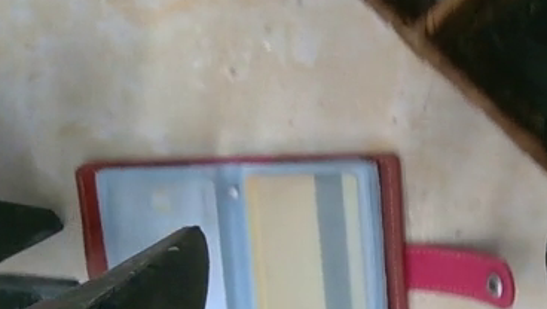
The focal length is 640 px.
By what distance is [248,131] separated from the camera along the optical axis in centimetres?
30.3

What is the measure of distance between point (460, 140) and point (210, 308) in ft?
0.466

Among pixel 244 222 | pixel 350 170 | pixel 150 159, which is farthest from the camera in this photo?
pixel 150 159

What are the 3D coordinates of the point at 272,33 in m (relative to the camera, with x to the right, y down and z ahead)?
(0.001, -0.054, 0.292)

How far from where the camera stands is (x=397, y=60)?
27.1cm

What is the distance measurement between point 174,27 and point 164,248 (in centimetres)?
19.9

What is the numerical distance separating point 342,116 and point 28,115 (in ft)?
0.539

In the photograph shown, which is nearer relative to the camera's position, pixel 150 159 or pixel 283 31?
pixel 283 31

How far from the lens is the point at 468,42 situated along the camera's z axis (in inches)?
10.08

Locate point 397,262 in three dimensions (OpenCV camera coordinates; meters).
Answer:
(0.054, 0.047, 0.277)

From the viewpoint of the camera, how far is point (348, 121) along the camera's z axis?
284 millimetres

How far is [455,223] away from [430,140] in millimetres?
38

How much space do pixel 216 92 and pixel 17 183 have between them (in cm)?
12.3

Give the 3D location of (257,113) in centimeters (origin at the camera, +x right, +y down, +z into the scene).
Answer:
(-0.6, -1.9, 30.0)

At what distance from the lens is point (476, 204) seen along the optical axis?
0.875ft

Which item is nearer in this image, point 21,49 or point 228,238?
point 228,238

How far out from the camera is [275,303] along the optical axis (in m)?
0.300

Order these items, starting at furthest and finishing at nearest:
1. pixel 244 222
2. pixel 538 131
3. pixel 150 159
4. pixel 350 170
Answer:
pixel 150 159 > pixel 244 222 > pixel 350 170 > pixel 538 131

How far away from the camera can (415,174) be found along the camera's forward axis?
0.275 m

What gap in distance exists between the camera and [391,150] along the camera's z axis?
0.278 meters

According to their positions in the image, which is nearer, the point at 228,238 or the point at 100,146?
the point at 228,238

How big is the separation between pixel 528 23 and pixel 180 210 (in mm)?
177

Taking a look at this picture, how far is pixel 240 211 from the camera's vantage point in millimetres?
302
